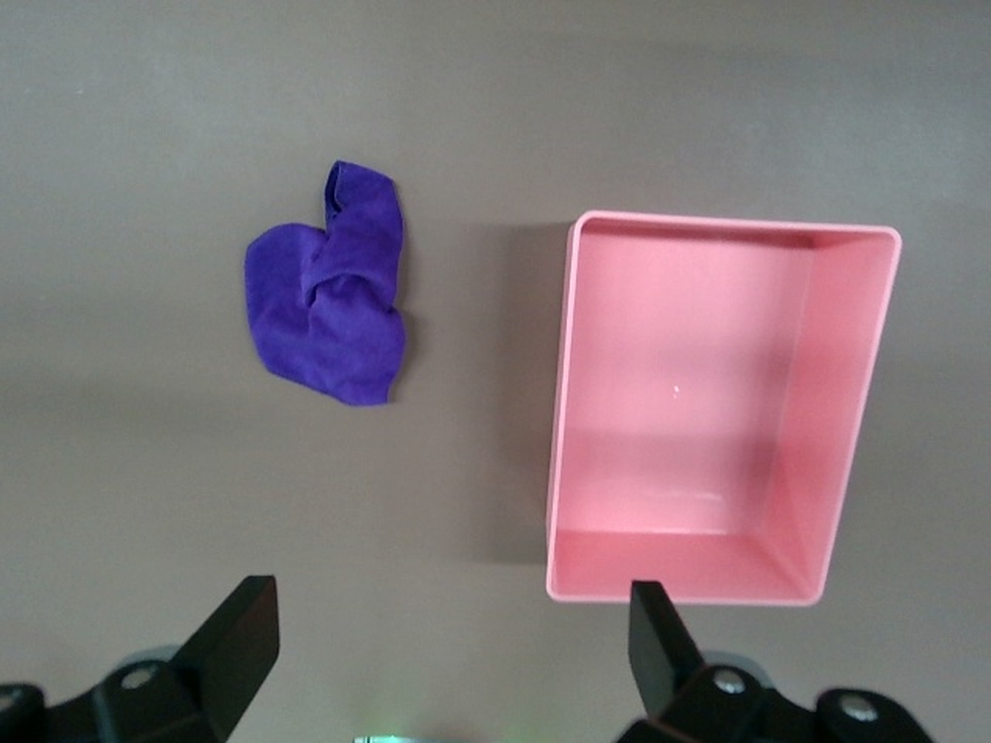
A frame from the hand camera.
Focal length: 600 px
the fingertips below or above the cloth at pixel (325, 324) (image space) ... below
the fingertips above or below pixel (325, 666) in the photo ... above
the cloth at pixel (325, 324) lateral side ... left
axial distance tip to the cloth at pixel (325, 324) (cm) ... 34.8
